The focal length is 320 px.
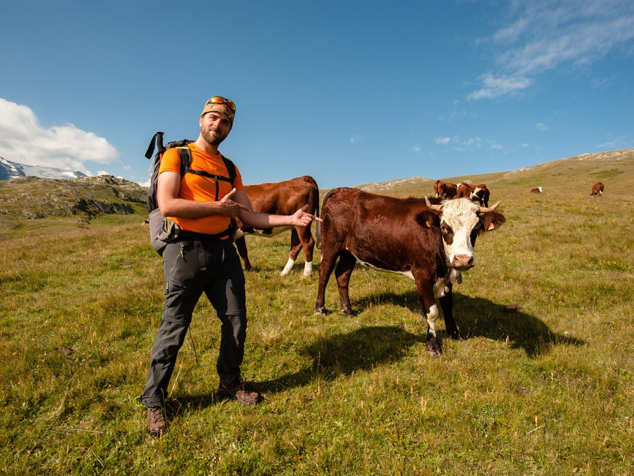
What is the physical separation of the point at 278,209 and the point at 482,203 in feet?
65.3

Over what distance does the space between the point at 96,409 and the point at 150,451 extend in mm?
1085

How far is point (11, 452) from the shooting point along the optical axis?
3.12m

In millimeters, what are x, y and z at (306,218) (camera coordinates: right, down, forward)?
(-130, -230, 3680)

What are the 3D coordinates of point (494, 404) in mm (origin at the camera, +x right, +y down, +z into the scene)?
(2215, 2096, 4116)

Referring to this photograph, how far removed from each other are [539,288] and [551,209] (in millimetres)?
16991

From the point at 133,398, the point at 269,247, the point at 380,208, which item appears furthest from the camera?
the point at 269,247

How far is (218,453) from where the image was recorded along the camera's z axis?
327 cm

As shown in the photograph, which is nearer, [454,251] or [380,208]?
[454,251]

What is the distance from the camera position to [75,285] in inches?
328

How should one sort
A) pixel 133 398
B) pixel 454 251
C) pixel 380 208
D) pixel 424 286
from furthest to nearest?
pixel 380 208 > pixel 424 286 > pixel 454 251 > pixel 133 398

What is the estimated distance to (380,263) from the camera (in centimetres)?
638

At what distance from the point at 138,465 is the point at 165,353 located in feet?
3.46

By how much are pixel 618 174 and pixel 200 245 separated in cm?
9279

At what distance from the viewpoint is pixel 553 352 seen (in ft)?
17.5

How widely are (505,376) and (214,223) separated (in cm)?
454

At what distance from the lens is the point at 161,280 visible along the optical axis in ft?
27.6

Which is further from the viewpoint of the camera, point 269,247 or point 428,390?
point 269,247

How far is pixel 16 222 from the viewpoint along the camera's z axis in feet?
196

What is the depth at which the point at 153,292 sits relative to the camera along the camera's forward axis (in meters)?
7.20

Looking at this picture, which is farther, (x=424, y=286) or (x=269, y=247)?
(x=269, y=247)

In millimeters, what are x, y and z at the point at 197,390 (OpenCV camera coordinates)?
(-1612, 2035, 4181)

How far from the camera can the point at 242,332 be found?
3860 millimetres
